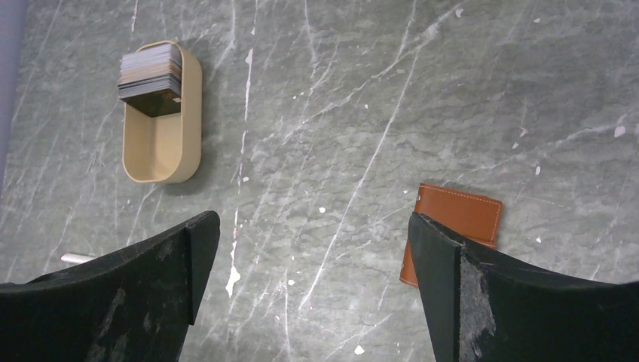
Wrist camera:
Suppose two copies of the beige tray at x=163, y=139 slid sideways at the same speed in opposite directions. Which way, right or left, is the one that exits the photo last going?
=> Right
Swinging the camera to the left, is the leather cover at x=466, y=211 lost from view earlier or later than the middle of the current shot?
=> Earlier
